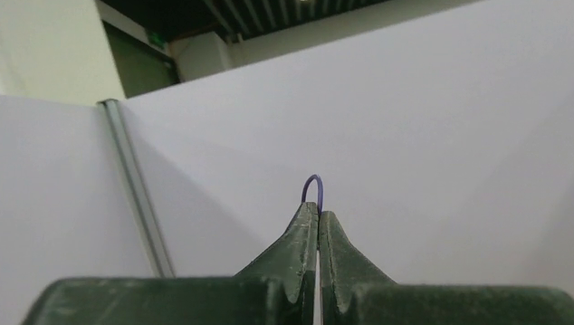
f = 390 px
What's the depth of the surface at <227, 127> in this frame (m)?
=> 0.734 m, roughly.
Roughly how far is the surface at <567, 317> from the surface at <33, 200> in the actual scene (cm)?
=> Approximately 59.4 cm.
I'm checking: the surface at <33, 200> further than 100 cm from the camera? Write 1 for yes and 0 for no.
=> 0
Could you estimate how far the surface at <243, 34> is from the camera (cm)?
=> About 384.9 cm from the camera.
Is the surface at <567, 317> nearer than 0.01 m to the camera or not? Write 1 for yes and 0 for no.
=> 0
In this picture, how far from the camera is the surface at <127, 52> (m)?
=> About 2.861 m from the camera.
